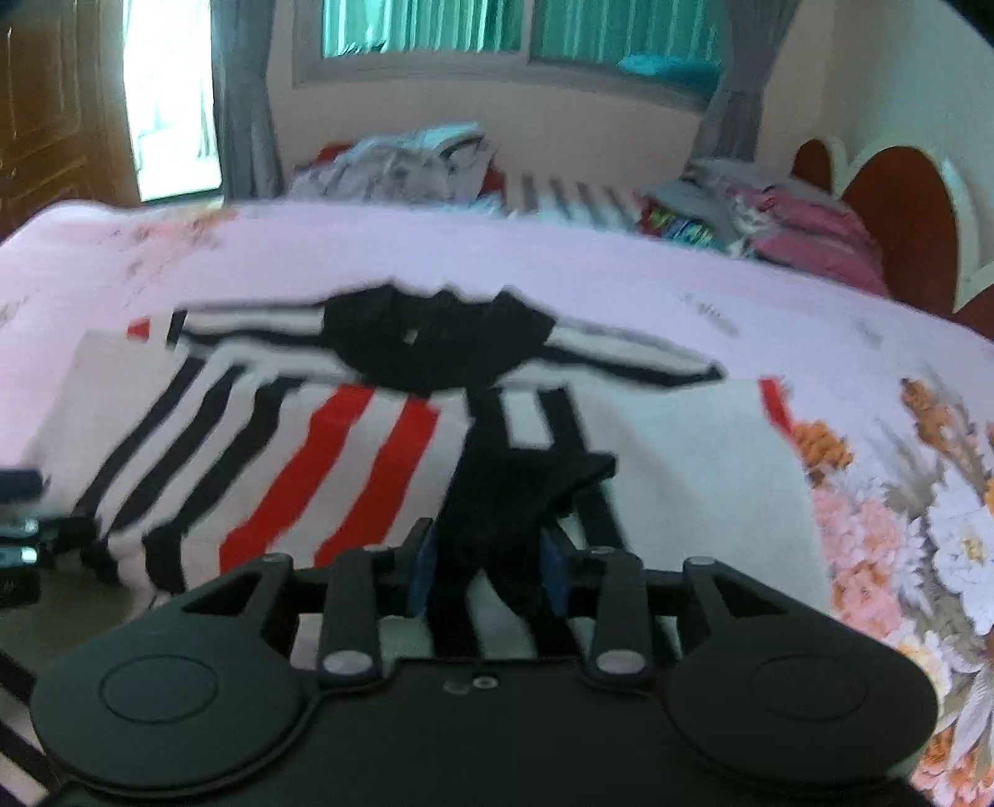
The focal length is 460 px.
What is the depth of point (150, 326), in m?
0.27
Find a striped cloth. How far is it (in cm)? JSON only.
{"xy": [557, 200], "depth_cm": 136.5}
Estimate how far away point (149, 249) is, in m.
0.37
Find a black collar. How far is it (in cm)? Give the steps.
Position in the image: (409, 342)
Edges: (322, 336), (541, 346)
Span in the image = sqrt((541 - 322)^2 + (346 - 336)^2) = 219 px
True span ≈ 14.0 cm
Depth = focal length * true span / span in the image = 460 * 14.0 / 219 = 29.4 cm
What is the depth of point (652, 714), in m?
0.05
